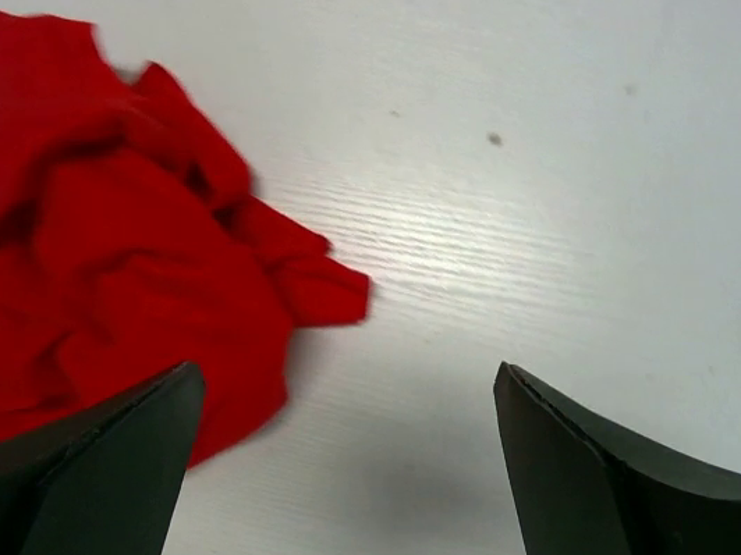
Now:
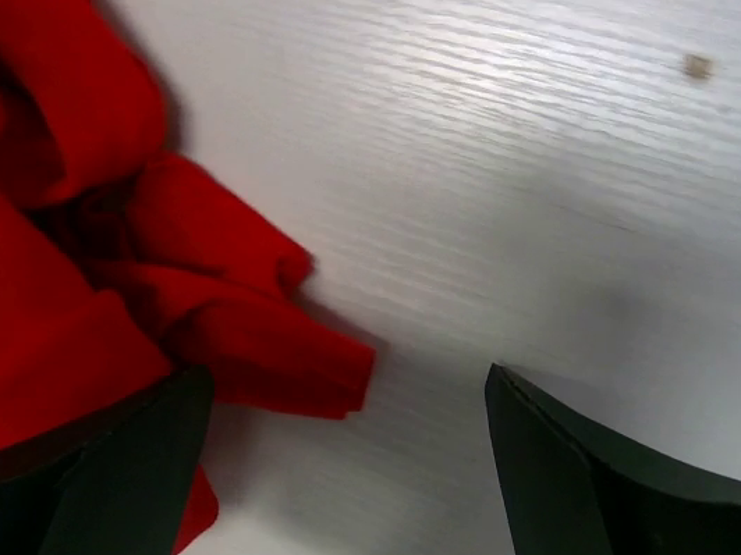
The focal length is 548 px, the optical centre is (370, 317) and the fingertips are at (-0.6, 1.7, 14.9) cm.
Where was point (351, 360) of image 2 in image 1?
[356, 284]
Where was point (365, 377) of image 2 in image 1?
[365, 294]
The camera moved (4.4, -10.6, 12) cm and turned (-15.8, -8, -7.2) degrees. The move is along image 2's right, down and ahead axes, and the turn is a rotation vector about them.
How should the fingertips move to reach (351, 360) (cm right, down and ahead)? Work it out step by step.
In image 1: (356, 284)
Lens distortion: small
With the camera's turn undone = (356, 284) rotated by (15.8, 8, 7.2) degrees = (449, 128)
Shift in y = 128 - 360 = -232 px
Pixels from centre = 128 - 317 = -189 px
Depth = (focal length * move down - pixels from centre * move ahead) / shift = (548 * (-10.6) - (-189) * 12) / (-232) = (-5808.8 - (-2268)) / (-232) = -3540.8 / (-232) = 15.3 cm
Right of the camera = (x - centre x) * depth / focal length = (351 - 370) * 15.3 / 548 = -0.5 cm
Down from the camera = (y - centre y) * depth / focal length = (360 - 317) * 15.3 / 548 = 1.2 cm
Offset = (right, down, depth) - fingertips = (-0.5, 1.2, 15.3) - (-0.6, 1.7, 14.9) = (0.1, -0.5, 0.4) cm
Is that point where the fingertips would close? maybe
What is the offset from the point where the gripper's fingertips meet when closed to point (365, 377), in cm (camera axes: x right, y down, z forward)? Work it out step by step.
In image 1: (365, 294)
Lens distortion: small
With the camera's turn undone = (365, 294) rotated by (15.8, 8, 7.2) degrees = (457, 141)
Shift in y = 141 - 377 = -236 px
Pixels from centre = 141 - 317 = -176 px
Depth = (focal length * move down - pixels from centre * move ahead) / shift = (548 * (-10.6) - (-176) * 12) / (-236) = (-5808.8 - (-2112)) / (-236) = -3696.8 / (-236) = 15.7 cm
Right of the camera = (x - centre x) * depth / focal length = (365 - 370) * 15.7 / 548 = -0.1 cm
Down from the camera = (y - centre y) * depth / focal length = (377 - 317) * 15.7 / 548 = 1.7 cm
Offset = (right, down, depth) - fingertips = (-0.1, 1.7, 15.7) - (-0.6, 1.7, 14.9) = (0.5, 0.0, 0.8) cm
Is that point where the fingertips would close? yes
